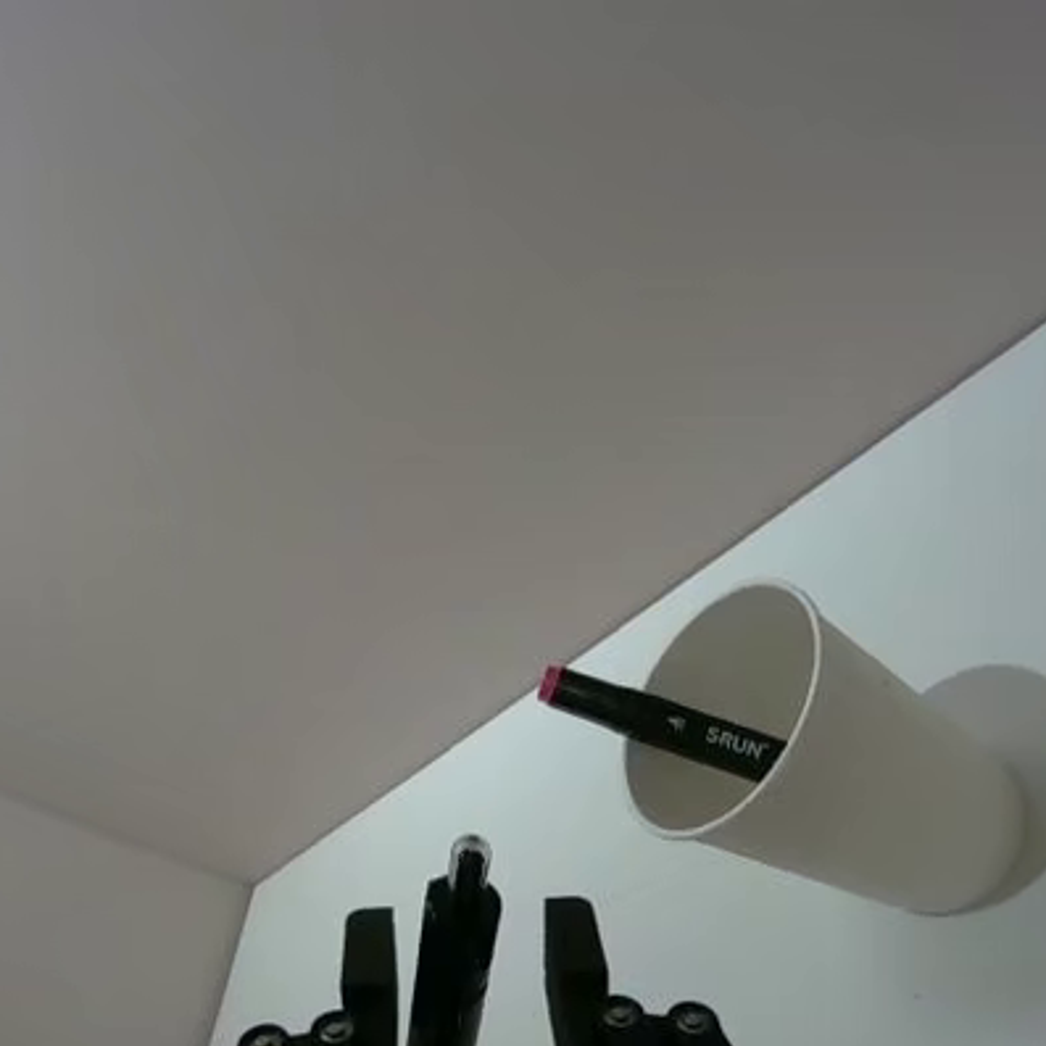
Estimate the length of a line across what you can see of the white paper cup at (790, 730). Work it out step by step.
Physical size: about 12.6 cm
Edge pixels: (645, 687), (1021, 800)
Size in the image = sqrt((1021 - 645)^2 + (800 - 687)^2) = 393 px
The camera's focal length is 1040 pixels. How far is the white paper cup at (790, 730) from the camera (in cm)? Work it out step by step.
Distance from the camera = focal length * physical size / size in the image = 1040 * 12.6 / 393 = 33.3 cm
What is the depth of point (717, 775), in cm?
35.8
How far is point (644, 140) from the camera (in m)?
0.401
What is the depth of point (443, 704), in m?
0.737
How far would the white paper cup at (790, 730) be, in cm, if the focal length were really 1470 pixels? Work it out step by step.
Distance from the camera = focal length * physical size / size in the image = 1470 * 12.6 / 393 = 47.1 cm
